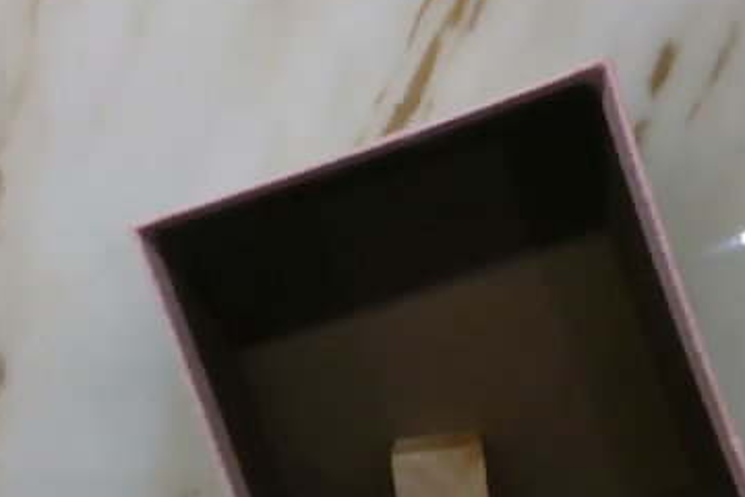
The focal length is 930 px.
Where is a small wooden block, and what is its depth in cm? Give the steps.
Location: (441, 483)
Endpoints: (395, 493), (486, 482)
Apparent size = √((486 - 395)² + (493 - 482)²) = 92 px
Real size ≈ 3.0 cm
Distance = focal length · real size / apparent size = 930 · 3.0 / 92 = 30.3 cm
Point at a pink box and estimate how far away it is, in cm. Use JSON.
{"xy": [427, 290], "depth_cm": 33.5}
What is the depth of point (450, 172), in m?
0.332
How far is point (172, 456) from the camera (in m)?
0.338
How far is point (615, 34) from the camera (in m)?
0.334
